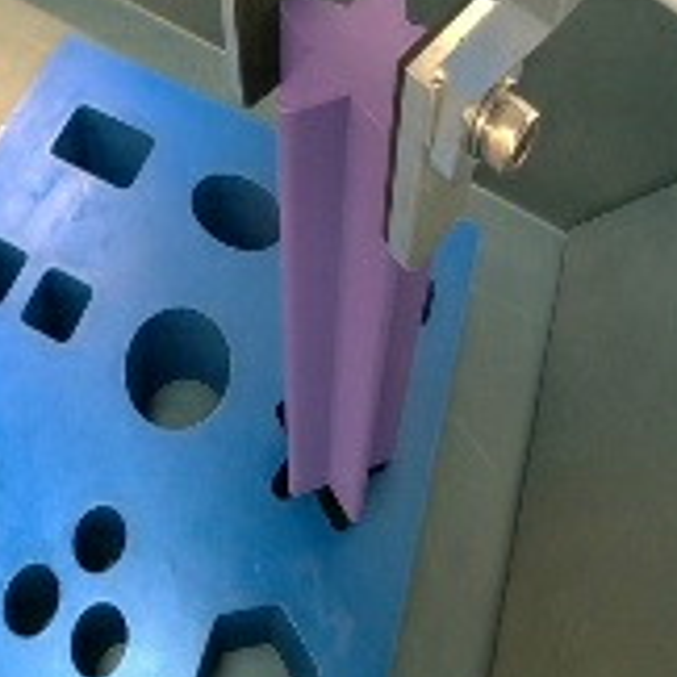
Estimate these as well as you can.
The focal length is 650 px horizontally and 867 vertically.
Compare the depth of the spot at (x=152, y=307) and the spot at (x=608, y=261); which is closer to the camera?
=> Going with the spot at (x=152, y=307).
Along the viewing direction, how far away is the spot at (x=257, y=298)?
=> Approximately 285 mm.
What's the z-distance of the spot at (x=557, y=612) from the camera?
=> Roughly 276 mm.
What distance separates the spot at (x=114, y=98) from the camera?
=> It's 316 mm away.
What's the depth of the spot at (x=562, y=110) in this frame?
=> The camera is 355 mm from the spot at (x=562, y=110).
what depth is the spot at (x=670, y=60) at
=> 320 mm.
